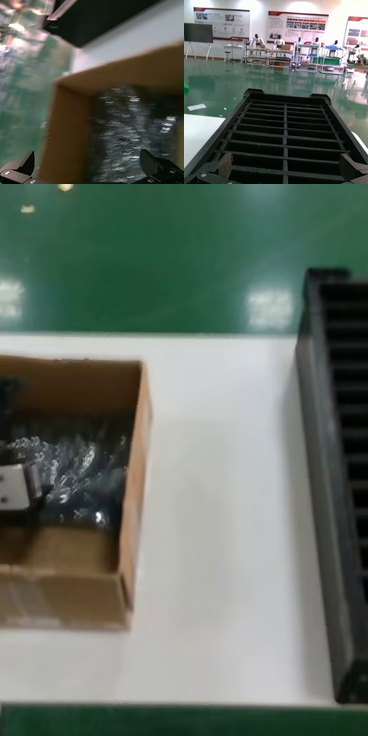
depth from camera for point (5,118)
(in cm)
Estimated at 421.5 centimetres.
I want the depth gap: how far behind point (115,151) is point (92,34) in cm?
It's 21.2 centimetres farther away.
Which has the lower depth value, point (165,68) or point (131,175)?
Point (165,68), I think.
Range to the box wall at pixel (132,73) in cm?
Somewhere near 20.7 centimetres.
